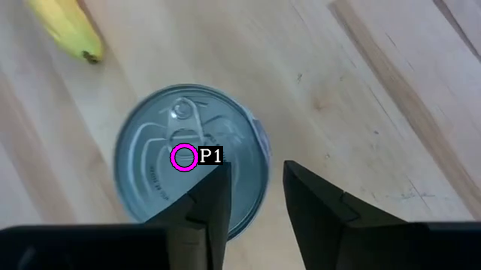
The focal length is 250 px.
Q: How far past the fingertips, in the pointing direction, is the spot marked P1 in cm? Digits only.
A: 0.9
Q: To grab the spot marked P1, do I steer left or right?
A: left
